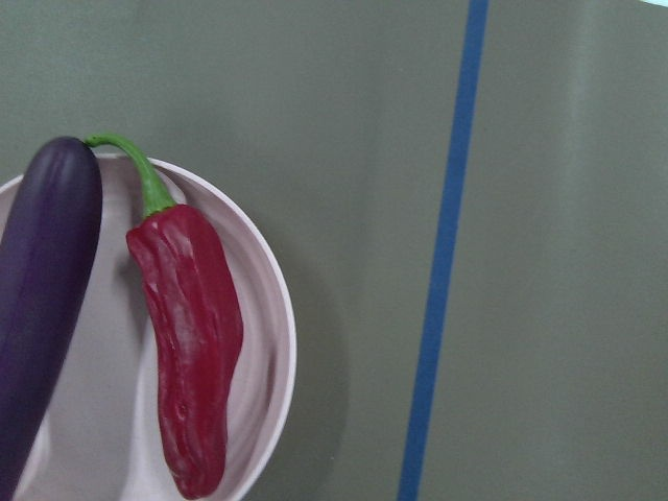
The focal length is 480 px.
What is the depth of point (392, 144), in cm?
26.0
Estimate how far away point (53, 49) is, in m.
0.27
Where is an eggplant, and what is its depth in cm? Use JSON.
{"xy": [52, 230], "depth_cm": 22.3}
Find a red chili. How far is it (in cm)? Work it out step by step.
Pixel: (177, 251)
Endpoints: (146, 158), (224, 470)
Span in the image = √((224 − 146)² + (470 − 158)²) = 322 px
Actual span ≈ 15.3 cm
Distance from the camera = focal length × actual span ÷ span in the image = 480 × 15.3 ÷ 322 = 22.8 cm
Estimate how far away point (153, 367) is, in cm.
24.4
